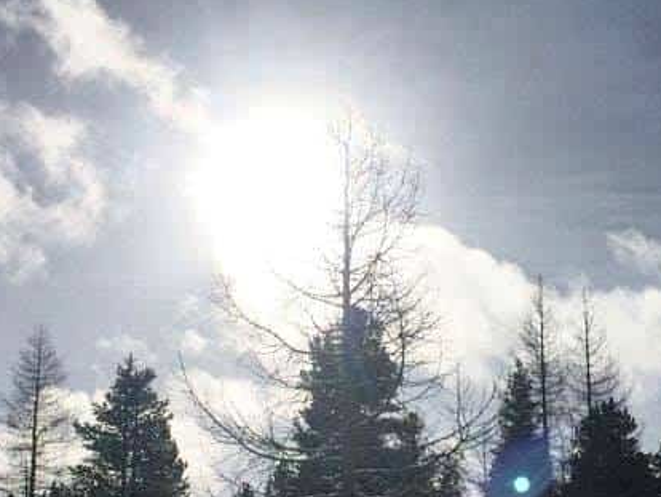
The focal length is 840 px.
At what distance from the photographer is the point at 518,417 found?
121 feet

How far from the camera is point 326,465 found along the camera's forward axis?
40.8ft

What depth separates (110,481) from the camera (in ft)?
67.5

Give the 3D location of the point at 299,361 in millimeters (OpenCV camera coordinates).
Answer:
(-429, 1768, 12685)

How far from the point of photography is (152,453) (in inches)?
818

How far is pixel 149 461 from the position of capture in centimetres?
2084

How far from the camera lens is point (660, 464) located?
152 ft

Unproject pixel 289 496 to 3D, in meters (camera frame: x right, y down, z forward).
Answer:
(-0.62, 3.99, 13.13)

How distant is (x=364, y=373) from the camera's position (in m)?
12.1

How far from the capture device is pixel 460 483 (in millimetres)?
13753

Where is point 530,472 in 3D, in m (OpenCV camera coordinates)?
(8.97, 10.00, 35.79)

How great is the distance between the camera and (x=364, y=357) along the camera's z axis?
12.1 meters
